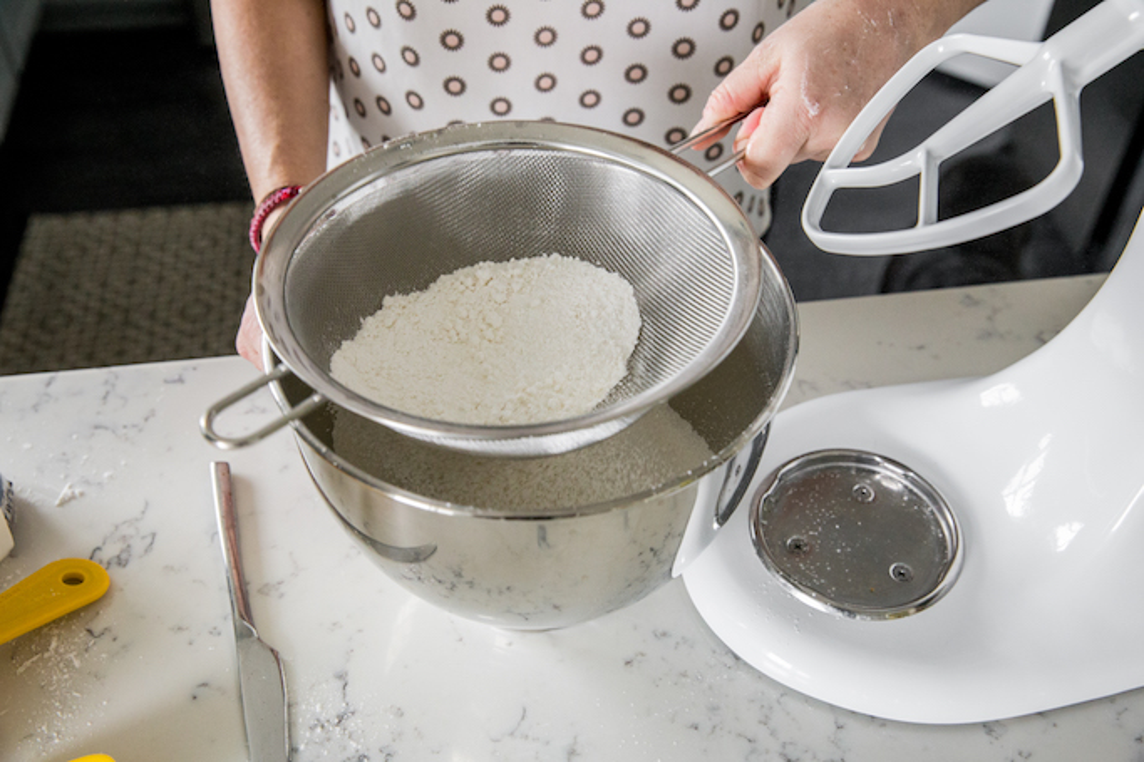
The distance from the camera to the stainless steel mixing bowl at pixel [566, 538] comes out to 18.5 inches.
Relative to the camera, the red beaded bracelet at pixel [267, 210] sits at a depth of 26.4 inches.
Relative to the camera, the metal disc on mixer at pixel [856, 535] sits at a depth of 22.9 inches.
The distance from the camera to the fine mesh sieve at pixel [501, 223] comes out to 25.3 inches.
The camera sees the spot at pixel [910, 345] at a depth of 27.4 inches.
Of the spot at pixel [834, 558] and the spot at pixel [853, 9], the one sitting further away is the spot at pixel [853, 9].
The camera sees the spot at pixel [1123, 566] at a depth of 21.1 inches.
